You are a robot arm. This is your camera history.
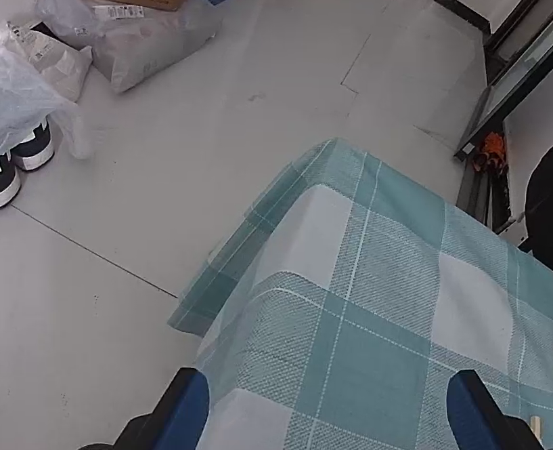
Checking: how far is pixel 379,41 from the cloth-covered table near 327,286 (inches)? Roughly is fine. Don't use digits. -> fifty-five inches
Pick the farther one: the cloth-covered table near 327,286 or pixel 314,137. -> pixel 314,137
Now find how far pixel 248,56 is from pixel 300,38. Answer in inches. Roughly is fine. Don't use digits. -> nine inches
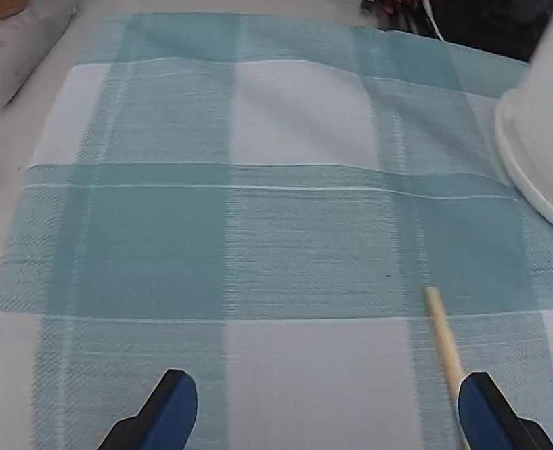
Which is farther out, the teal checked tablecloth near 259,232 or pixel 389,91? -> pixel 389,91
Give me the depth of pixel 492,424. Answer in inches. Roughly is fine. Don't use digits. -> three inches
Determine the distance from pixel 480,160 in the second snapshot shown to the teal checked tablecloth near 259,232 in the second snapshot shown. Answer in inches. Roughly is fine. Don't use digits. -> five inches
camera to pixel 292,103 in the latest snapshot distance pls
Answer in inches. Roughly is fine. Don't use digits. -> eight inches
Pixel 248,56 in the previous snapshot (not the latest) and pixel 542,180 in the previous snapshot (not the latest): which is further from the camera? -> pixel 248,56 in the previous snapshot (not the latest)
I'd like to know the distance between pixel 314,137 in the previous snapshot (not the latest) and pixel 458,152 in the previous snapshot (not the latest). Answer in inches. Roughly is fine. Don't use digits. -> seventeen inches
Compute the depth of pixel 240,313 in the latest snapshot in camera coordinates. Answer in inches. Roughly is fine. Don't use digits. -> six inches
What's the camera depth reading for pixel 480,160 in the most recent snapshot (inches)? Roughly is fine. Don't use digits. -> eight inches
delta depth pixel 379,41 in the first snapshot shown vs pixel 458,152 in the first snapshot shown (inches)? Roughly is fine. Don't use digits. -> twelve inches
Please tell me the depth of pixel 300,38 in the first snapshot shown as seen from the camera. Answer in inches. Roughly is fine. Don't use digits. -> forty-seven inches
